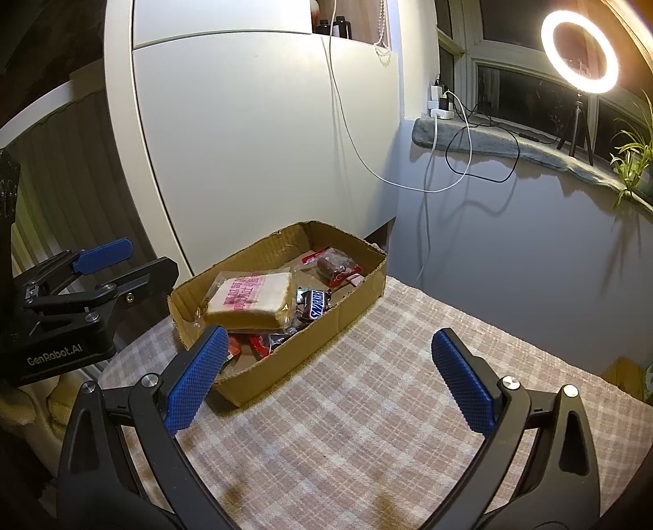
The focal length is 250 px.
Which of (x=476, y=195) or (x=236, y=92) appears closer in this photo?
(x=236, y=92)

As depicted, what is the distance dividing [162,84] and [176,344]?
349 mm

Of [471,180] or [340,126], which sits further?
[471,180]

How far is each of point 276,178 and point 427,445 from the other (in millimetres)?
435

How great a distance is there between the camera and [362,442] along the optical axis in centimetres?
18.9

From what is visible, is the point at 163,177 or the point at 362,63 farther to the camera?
the point at 362,63

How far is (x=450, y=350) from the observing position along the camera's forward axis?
87 millimetres

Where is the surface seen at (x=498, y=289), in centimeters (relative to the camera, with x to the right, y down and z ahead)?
(50.7, 9.4, 62.2)

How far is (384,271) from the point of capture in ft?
1.025

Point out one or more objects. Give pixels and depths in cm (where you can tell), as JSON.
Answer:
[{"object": "counter", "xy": [367, 407], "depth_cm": 21.8}, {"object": "dark blue-and-brown wrapped chocolate bar", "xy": [319, 306]}, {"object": "brown cardboard box", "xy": [347, 314], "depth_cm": 28.7}]

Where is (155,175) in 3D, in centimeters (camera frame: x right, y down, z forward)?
(-22.9, -10.9, 26.1)

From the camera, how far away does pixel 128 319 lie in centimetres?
39.4

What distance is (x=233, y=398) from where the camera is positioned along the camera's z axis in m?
0.205

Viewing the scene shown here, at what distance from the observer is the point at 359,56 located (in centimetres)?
41.3

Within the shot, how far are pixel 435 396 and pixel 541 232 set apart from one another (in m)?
0.533

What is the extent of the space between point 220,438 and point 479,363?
9.70 inches

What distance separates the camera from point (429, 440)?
0.180 metres

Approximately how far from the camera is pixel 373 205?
0.670m
